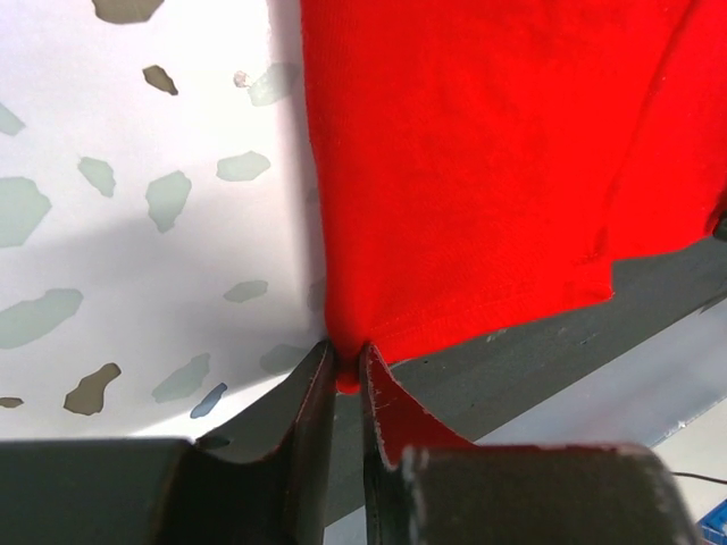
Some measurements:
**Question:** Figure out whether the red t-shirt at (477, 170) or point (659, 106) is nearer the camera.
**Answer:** The red t-shirt at (477, 170)

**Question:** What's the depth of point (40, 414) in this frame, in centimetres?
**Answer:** 11.1 cm

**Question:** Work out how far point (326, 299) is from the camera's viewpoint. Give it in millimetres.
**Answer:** 130 mm

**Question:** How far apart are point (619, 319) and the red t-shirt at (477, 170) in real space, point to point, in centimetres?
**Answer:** 18.6 cm

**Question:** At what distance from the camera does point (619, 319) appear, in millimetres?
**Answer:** 258 mm

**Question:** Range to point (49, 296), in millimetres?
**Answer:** 93 mm

